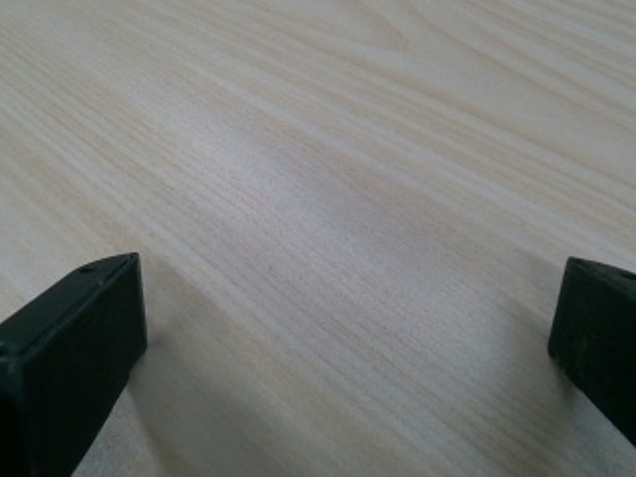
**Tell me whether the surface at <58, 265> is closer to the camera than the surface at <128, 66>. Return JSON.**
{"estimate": true}

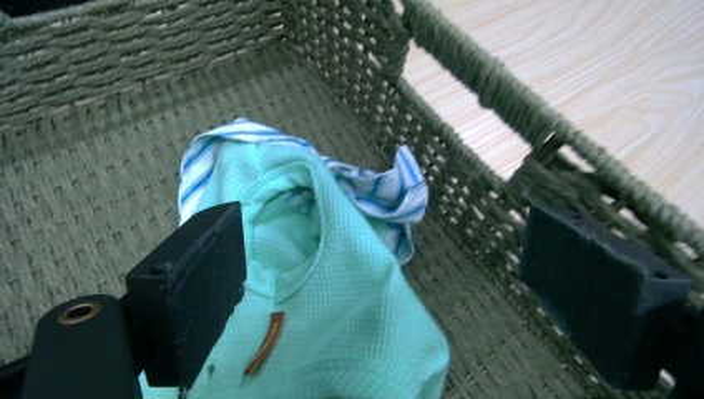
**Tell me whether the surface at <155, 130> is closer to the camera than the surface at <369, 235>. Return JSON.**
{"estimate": false}

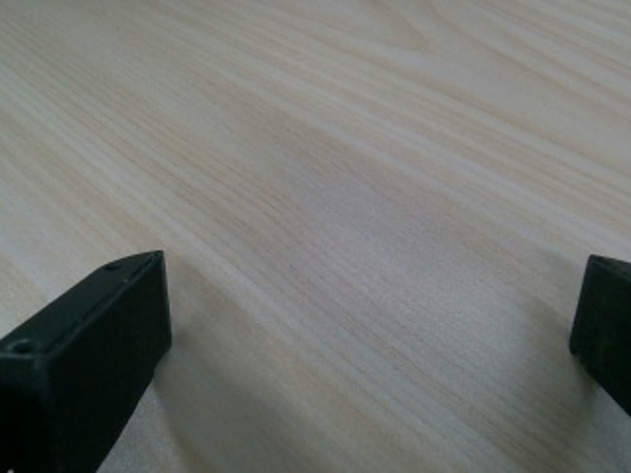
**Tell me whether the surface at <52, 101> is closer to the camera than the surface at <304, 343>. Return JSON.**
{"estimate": false}

